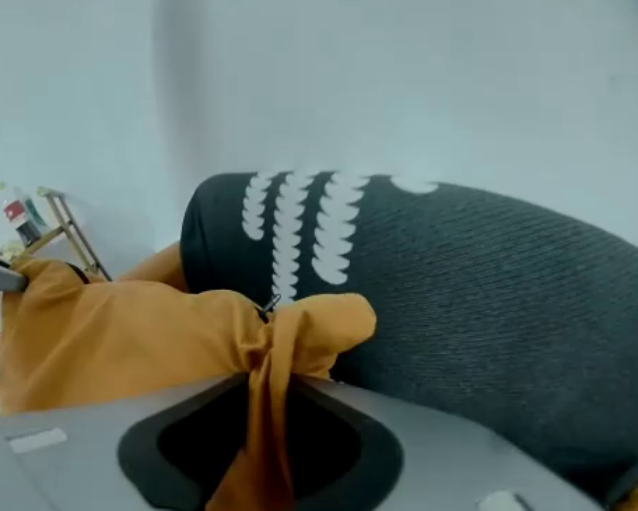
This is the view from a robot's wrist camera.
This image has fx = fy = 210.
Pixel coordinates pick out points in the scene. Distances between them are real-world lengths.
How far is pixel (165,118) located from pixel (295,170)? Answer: 400 millimeters
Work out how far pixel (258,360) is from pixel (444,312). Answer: 171 millimeters
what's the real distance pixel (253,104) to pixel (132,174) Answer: 733 millimeters
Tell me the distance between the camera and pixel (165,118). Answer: 380 millimeters
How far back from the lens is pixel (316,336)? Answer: 105 millimeters
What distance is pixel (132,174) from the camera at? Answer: 616 millimeters
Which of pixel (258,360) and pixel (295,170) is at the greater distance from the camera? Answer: Pixel (295,170)
